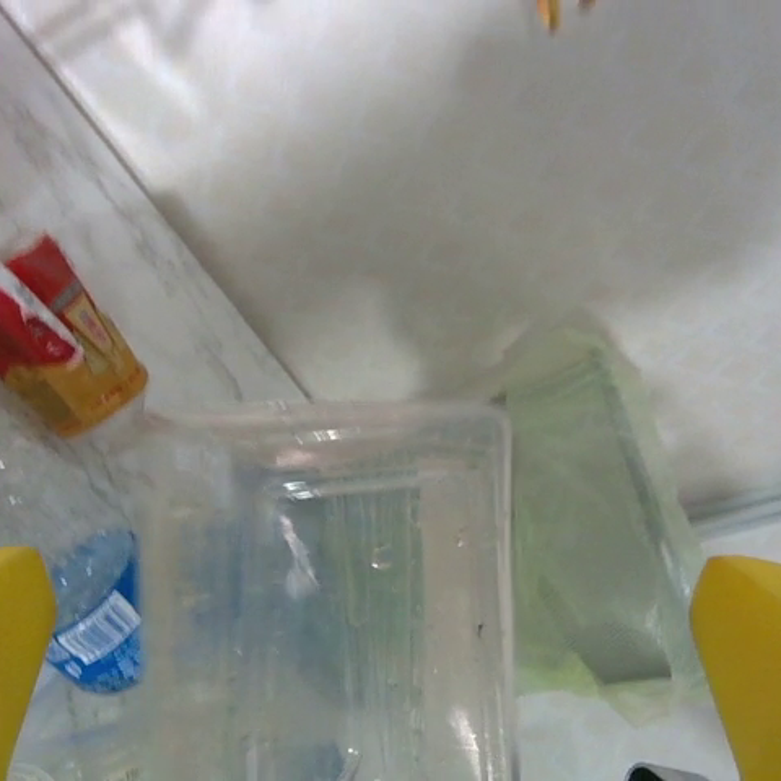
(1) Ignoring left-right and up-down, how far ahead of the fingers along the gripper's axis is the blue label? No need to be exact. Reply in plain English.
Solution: Roughly 11 centimetres ahead of the tips.
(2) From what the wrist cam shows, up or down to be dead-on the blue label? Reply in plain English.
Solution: The answer is down.
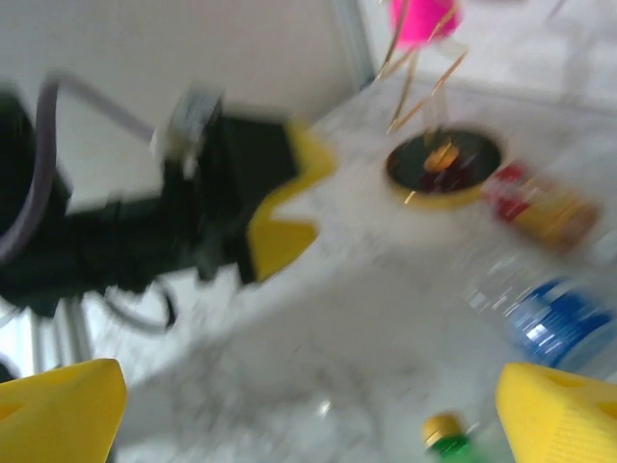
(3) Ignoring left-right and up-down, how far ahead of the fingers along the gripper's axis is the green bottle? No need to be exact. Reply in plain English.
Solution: Roughly 11 centimetres ahead of the tips.
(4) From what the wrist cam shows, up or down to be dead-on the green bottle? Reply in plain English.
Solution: The answer is down.
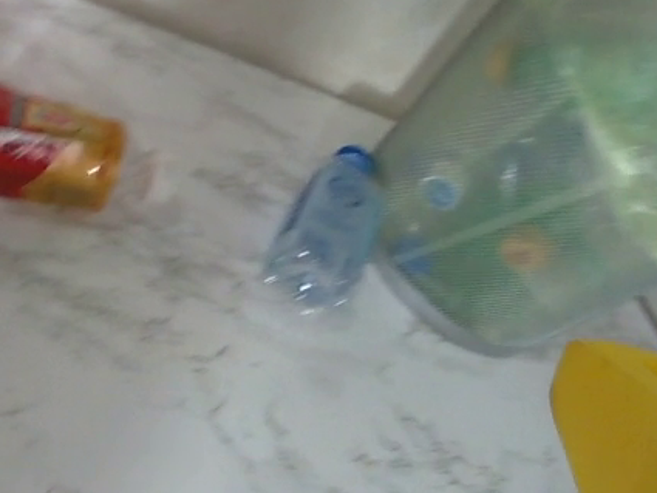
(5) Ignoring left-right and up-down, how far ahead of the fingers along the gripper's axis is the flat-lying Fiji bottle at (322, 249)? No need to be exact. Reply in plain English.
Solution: Roughly 24 centimetres ahead of the tips.
